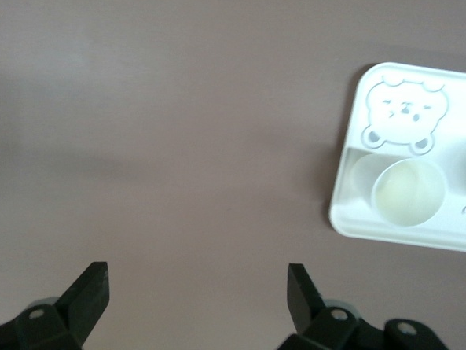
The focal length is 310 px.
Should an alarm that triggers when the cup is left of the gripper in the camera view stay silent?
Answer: Yes.
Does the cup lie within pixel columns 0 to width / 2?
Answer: No.
